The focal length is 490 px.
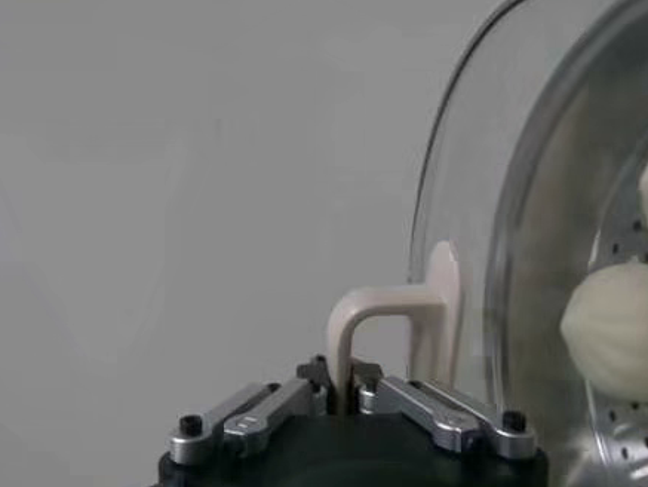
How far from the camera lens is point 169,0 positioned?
514 mm

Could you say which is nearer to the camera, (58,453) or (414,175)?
(414,175)

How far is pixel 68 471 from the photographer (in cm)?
57.8

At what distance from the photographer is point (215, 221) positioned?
1.766ft

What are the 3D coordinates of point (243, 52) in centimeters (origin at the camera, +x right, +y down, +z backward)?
(-8.5, -20.0, -51.4)

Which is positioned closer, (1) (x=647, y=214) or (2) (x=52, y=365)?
(1) (x=647, y=214)

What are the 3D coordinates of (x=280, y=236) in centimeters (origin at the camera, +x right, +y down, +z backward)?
(-4.8, -0.7, -53.7)

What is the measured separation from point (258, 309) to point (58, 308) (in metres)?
0.24

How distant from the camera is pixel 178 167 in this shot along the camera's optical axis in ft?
1.75

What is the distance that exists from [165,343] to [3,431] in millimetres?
238

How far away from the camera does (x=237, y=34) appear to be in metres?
0.51

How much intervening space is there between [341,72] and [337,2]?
0.07m

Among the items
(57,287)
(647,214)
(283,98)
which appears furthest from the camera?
(57,287)

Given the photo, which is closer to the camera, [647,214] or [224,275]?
[647,214]

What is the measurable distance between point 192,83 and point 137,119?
0.07 metres

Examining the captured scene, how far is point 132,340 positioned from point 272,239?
20.4 centimetres

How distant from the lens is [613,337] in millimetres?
265

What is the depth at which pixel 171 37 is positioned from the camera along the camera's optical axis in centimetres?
51.9

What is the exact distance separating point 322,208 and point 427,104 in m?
0.16

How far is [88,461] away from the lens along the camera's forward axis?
0.57 m

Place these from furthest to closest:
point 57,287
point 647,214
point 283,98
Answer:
point 57,287, point 283,98, point 647,214

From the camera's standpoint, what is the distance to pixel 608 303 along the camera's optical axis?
10.67 inches

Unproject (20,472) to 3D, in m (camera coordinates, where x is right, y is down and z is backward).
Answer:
(-0.376, 0.283, -0.581)
